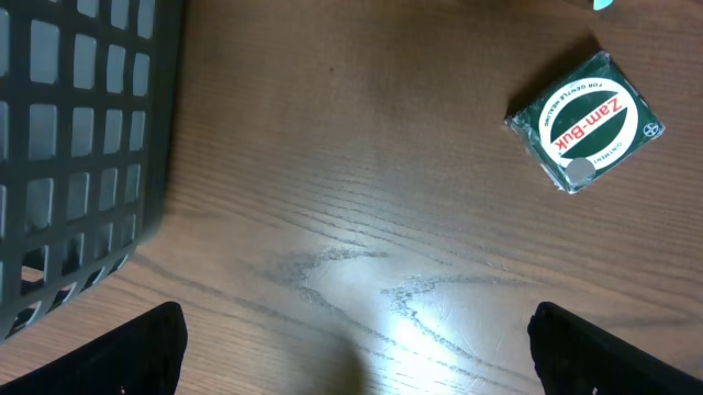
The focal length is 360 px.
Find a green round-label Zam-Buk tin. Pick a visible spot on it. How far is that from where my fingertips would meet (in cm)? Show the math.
Where the fingertips would meet: pixel (350, 324), depth ≈ 9.5 cm
Green round-label Zam-Buk tin: pixel (589, 122), depth ≈ 21.4 cm
Ahead = object depth - fingertip depth = 21.4 - 9.5 = 11.9 cm
Right of the fingertips ≈ 14.3 cm
Down from the fingertips ≈ -8.0 cm
Total distance = √(ahead² + right² + down²) = √(11.9² + 14.3² + (-8.0)²) = 20.3 cm
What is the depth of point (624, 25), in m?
0.224
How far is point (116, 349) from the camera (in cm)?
7.0
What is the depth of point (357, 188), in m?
0.271
